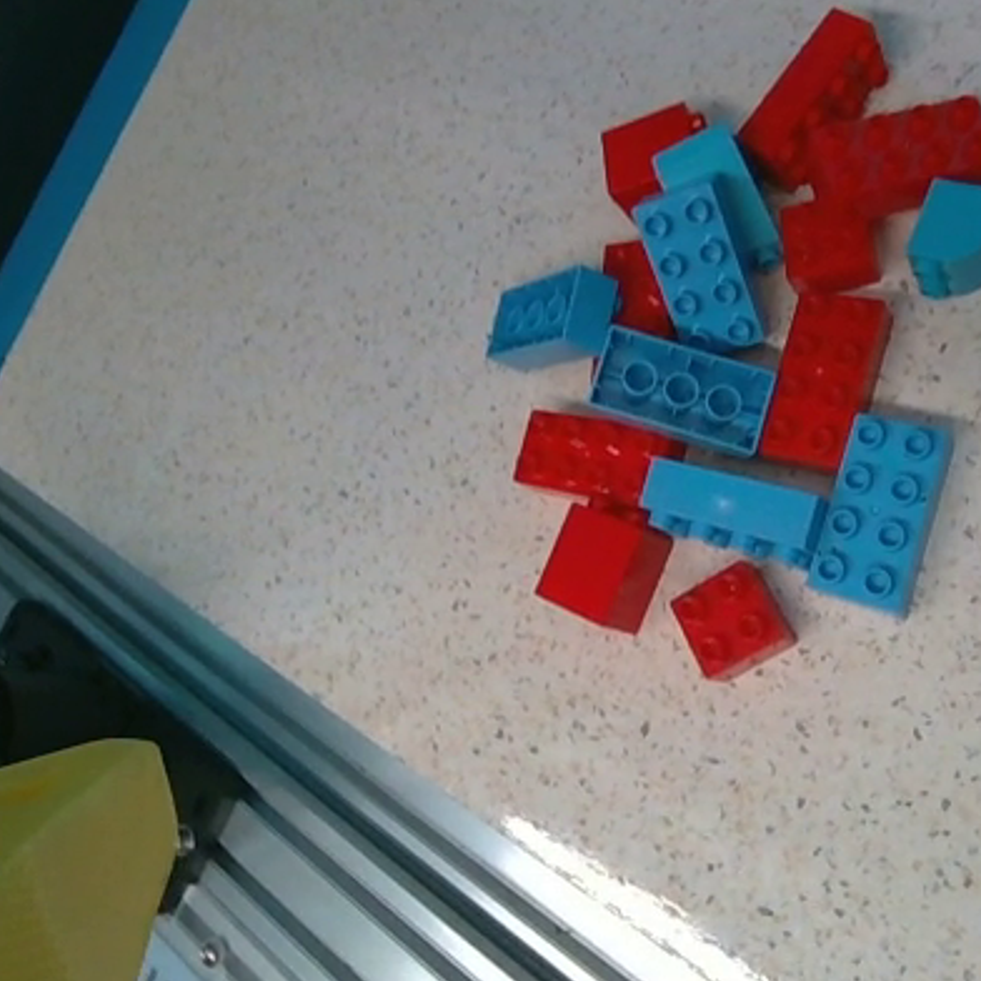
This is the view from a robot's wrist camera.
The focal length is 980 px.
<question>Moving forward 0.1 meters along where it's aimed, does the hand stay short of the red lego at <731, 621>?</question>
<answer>yes</answer>
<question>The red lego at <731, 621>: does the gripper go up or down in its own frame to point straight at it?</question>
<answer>It's down in the gripper's frame.</answer>
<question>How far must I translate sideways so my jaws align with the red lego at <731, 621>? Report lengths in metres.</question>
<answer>0.055 meters right, more or less.</answer>
